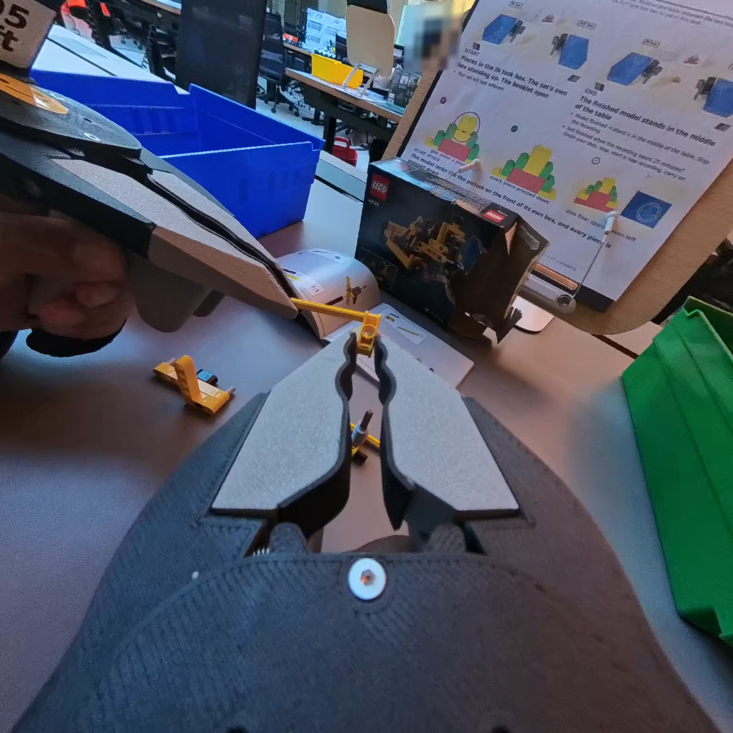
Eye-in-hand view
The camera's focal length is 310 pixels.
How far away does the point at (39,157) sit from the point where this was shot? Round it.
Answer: 11 centimetres
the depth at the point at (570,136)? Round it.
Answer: 31 centimetres
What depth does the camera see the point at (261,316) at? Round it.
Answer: 29 centimetres
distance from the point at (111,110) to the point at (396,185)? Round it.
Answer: 34 centimetres
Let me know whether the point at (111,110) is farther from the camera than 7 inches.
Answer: yes
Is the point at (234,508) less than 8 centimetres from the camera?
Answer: yes
